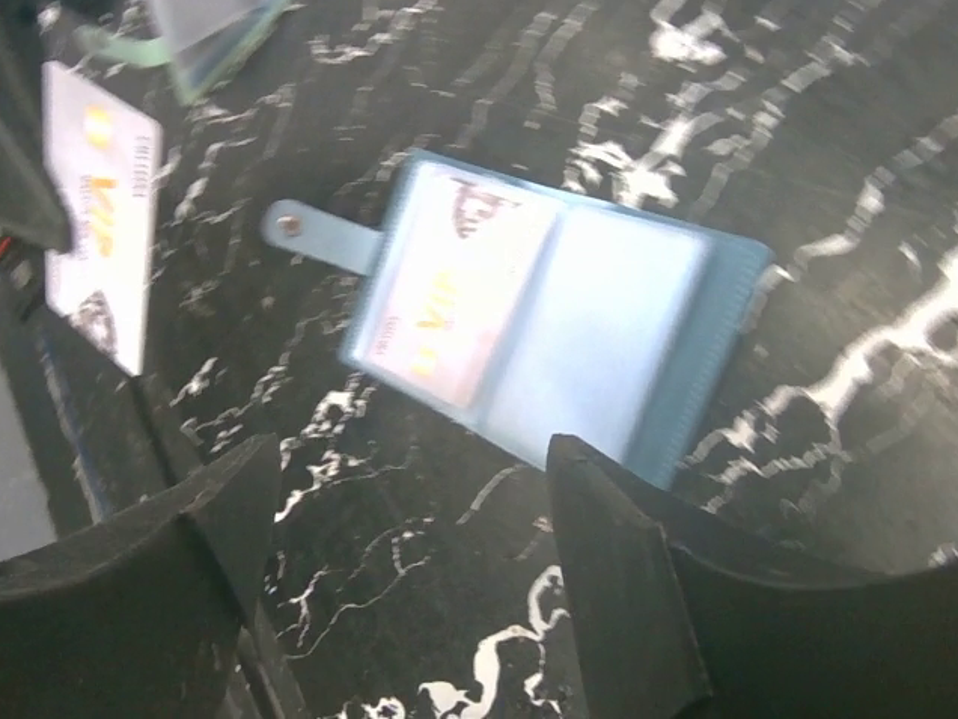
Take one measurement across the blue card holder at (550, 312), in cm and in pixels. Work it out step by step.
Real size ≈ 10.1 cm
Opposite edges: (467, 427), (532, 184)
Size in the image = √((532 − 467)² + (427 − 184)²) = 252 px
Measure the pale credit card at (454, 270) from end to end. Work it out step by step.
Real size ≈ 9.0 cm
Opposite edges: (409, 382), (491, 180)
Size in the image = √((491 − 409)² + (382 − 180)²) = 218 px
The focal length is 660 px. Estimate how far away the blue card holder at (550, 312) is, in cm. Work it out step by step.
Depth = focal length × real size ÷ size in the image = 660 × 10.1 ÷ 252 = 26.5 cm
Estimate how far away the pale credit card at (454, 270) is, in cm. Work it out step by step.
Depth = focal length × real size ÷ size in the image = 660 × 9.0 ÷ 218 = 27.2 cm
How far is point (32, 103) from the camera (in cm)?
21.1
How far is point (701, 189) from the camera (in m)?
0.23
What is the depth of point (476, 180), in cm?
27.0
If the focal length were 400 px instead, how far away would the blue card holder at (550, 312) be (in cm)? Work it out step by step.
Depth = focal length × real size ÷ size in the image = 400 × 10.1 ÷ 252 = 16.0 cm
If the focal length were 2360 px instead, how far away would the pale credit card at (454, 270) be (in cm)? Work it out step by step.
Depth = focal length × real size ÷ size in the image = 2360 × 9.0 ÷ 218 = 97.4 cm
